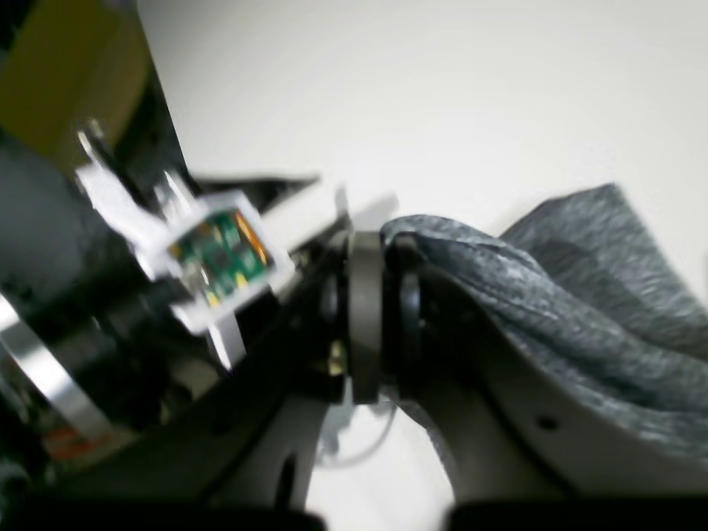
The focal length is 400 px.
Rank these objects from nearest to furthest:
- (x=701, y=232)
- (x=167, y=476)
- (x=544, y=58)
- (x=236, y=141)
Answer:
(x=167, y=476) → (x=701, y=232) → (x=544, y=58) → (x=236, y=141)

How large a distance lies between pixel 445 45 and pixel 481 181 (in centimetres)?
12.3

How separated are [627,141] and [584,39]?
80 mm

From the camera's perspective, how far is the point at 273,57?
41.3 cm

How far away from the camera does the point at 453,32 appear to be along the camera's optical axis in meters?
0.304

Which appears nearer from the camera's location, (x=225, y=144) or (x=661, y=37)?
(x=661, y=37)

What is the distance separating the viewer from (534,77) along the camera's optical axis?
0.845ft

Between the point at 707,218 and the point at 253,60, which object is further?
the point at 253,60

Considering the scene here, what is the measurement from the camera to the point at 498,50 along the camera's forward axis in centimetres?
27.7

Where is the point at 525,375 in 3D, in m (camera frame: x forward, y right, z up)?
(0.065, 0.028, -0.018)

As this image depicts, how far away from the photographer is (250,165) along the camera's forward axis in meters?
0.380

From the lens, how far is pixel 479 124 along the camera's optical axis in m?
0.269

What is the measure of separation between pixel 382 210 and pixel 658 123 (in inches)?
6.74

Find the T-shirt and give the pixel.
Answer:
(607, 316)

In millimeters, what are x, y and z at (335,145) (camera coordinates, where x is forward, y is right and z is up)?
(332, -14, 98)

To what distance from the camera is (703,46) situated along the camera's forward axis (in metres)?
0.210

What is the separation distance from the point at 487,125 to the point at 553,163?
55mm

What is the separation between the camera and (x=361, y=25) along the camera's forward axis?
0.359m
